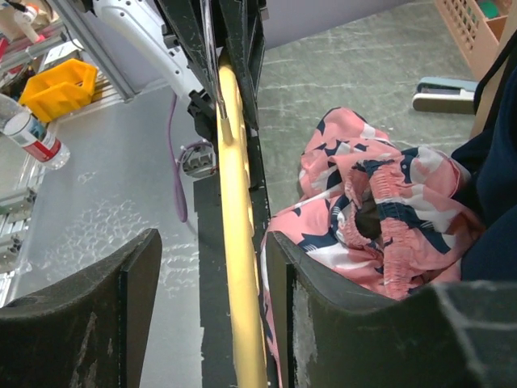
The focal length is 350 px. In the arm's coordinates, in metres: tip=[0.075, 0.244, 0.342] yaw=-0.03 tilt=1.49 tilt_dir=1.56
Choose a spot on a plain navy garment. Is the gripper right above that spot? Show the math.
Plain navy garment: at (512, 158)
Spot straight below the gripper: (315, 364)
Offset right in the picture ~ 0.138 m
Offset up in the picture ~ 0.040 m
Picture right, in the arm's axes = (cos(yaw), sin(yaw)) = (cos(-0.03), sin(-0.03)) = (1.000, -0.030)
Picture up, in the arm's axes = (-sin(yaw), cos(yaw)) = (0.030, 1.000)
Move = offset right * picture right + offset up * picture up = 0.138 * (1.000, -0.030) + 0.040 * (0.030, 1.000) = (0.139, 0.036) m
Goal = tip + move = (0.075, 0.244) + (0.139, 0.036) = (0.214, 0.280) m
Length of the move = sqrt(0.139**2 + 0.036**2) = 0.144 m
Lined up (within 0.02 m)? 0.144 >= 0.02, so no
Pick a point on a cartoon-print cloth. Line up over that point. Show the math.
Cartoon-print cloth: at (376, 221)
Spot straight below the gripper: (315, 364)
Offset right in the picture ~ 0.096 m
Offset up in the picture ~ 0.129 m
Picture right, in the arm's axes = (cos(yaw), sin(yaw)) = (cos(-0.03), sin(-0.03)) = (1.000, -0.030)
Picture up, in the arm's axes = (-sin(yaw), cos(yaw)) = (0.030, 1.000)
Move = offset right * picture right + offset up * picture up = 0.096 * (1.000, -0.030) + 0.129 * (0.030, 1.000) = (0.100, 0.126) m
Goal = tip + move = (0.075, 0.244) + (0.100, 0.126) = (0.175, 0.370) m
Length of the move = sqrt(0.100**2 + 0.126**2) = 0.161 m
Lined up to begin with (within 0.02 m)? 0.161 >= 0.02, so no
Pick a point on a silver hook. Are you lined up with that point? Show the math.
Silver hook: at (205, 19)
Spot straight below the gripper: (315, 364)
Offset right in the picture ~ 0.002 m
Offset up in the picture ~ 0.124 m
Picture right, in the arm's axes = (cos(yaw), sin(yaw)) = (cos(-0.03), sin(-0.03)) = (1.000, -0.030)
Picture up, in the arm's axes = (-sin(yaw), cos(yaw)) = (0.030, 1.000)
Move = offset right * picture right + offset up * picture up = 0.002 * (1.000, -0.030) + 0.124 * (0.030, 1.000) = (0.006, 0.124) m
Goal = tip + move = (0.075, 0.244) + (0.006, 0.124) = (0.081, 0.368) m
Length of the move = sqrt(0.006**2 + 0.124**2) = 0.124 m
Lined up (within 0.02 m)? 0.124 >= 0.02, so no
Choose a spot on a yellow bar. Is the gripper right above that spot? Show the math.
Yellow bar: at (234, 169)
Spot straight below the gripper: (315, 364)
Offset right in the picture ~ 0.009 m, after correcting for the viewing angle (in raw pixels, the point is left of the landing spot)
Offset up in the picture ~ 0.033 m
Picture right, in the arm's axes = (cos(yaw), sin(yaw)) = (cos(-0.03), sin(-0.03)) = (1.000, -0.030)
Picture up, in the arm's axes = (-sin(yaw), cos(yaw)) = (0.030, 1.000)
Move = offset right * picture right + offset up * picture up = 0.009 * (1.000, -0.030) + 0.033 * (0.030, 1.000) = (0.010, 0.033) m
Goal = tip + move = (0.075, 0.244) + (0.010, 0.033) = (0.085, 0.277) m
Length of the move = sqrt(0.010**2 + 0.033**2) = 0.034 m
Lined up (within 0.02 m)? 0.034 >= 0.02, so no
